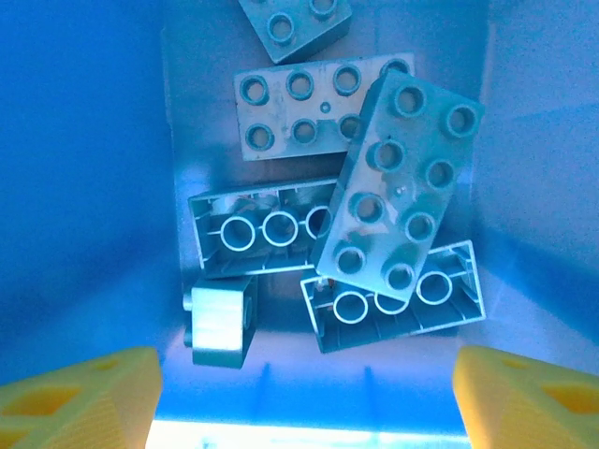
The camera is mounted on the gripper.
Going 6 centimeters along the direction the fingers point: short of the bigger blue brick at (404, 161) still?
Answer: No
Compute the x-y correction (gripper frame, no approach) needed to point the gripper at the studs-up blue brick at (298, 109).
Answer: 0.3 centimeters left, 5.2 centimeters up
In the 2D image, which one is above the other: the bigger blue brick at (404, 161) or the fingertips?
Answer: The bigger blue brick at (404, 161)
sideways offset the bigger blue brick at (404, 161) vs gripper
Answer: 2.8 centimeters right
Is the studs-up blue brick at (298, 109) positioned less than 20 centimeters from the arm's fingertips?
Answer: Yes
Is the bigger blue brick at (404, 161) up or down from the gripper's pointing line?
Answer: Up
